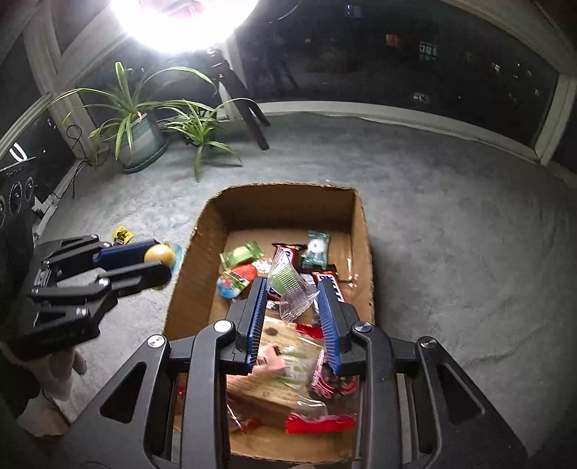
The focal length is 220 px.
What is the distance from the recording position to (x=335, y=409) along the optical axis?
0.13 metres

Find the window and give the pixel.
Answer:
[397,54]

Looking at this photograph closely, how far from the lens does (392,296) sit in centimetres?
21.6

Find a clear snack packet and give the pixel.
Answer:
(290, 285)

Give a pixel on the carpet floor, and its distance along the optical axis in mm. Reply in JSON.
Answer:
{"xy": [451, 224], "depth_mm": 254}

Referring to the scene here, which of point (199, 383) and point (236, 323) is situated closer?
point (199, 383)

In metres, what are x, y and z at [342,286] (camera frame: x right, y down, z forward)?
(0.056, 0.062, 0.227)

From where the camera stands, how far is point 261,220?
0.935 feet

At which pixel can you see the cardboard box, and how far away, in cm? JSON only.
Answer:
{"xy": [278, 209], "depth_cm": 26.9}

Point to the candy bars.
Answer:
(285, 260)

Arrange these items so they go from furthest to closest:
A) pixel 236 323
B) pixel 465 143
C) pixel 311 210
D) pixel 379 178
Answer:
pixel 465 143
pixel 379 178
pixel 311 210
pixel 236 323

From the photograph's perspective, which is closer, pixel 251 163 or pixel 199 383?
pixel 199 383

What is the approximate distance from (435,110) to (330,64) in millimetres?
267

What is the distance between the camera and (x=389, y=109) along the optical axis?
41.3 cm

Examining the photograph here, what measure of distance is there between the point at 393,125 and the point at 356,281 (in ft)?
1.21

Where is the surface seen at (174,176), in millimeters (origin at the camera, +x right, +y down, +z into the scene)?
(-227, -101, 389)

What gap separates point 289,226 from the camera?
0.914 feet

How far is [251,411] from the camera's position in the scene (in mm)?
147

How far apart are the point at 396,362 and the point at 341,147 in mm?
367

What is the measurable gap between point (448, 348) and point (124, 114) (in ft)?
2.23

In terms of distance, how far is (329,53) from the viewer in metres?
0.35

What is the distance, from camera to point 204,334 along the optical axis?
7.2 centimetres
